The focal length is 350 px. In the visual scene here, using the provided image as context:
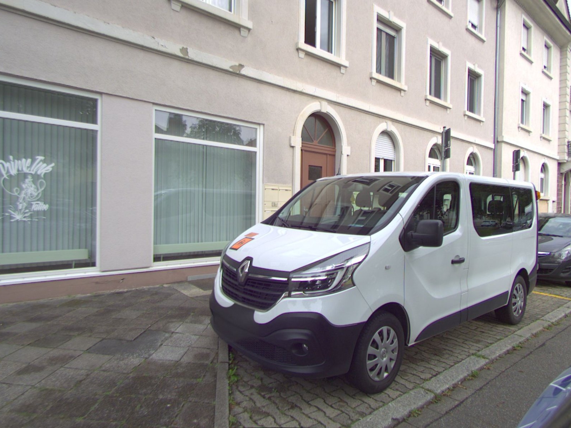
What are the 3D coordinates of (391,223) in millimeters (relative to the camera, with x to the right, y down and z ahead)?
(912, 79, 3086)

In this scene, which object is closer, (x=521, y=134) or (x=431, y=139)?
(x=431, y=139)

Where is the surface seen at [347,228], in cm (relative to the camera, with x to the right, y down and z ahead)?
(54, 12, 314)

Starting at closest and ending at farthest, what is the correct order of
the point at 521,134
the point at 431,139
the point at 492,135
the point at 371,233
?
the point at 371,233 < the point at 431,139 < the point at 492,135 < the point at 521,134

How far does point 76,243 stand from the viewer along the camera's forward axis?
5.42m

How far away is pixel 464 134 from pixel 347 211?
387 inches

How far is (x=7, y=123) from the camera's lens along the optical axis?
4.86 m

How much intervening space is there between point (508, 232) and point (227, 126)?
5146 millimetres

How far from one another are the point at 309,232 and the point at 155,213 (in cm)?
389

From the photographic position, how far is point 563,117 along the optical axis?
19458 mm

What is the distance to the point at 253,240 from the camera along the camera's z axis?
11.0ft

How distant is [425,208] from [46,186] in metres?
5.23

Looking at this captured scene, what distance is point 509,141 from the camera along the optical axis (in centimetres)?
1487

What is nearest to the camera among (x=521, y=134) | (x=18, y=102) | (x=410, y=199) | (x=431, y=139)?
(x=410, y=199)

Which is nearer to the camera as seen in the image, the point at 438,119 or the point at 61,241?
the point at 61,241

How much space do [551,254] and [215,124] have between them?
7.24m

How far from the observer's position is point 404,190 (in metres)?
3.36

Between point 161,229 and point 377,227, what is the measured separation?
453cm

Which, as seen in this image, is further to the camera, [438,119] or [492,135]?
[492,135]

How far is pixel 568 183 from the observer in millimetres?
21216

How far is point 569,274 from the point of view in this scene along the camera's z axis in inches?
285

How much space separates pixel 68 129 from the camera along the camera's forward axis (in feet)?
17.5

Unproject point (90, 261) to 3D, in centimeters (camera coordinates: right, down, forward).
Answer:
(-321, 76, 576)
